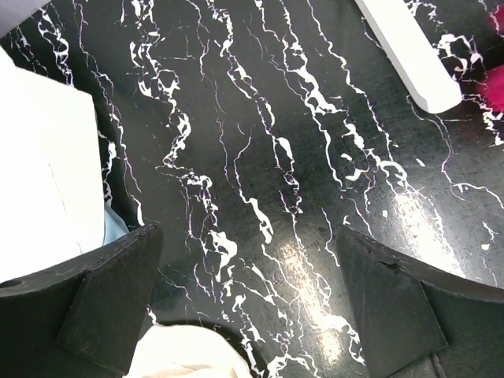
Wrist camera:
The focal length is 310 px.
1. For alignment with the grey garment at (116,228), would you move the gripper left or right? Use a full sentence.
Relative to my fingers, the grey garment at (116,228) is on my left.
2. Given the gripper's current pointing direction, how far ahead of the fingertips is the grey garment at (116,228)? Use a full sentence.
The forward offset of the grey garment at (116,228) from the gripper's fingertips along the gripper's axis is 11.8 centimeters.
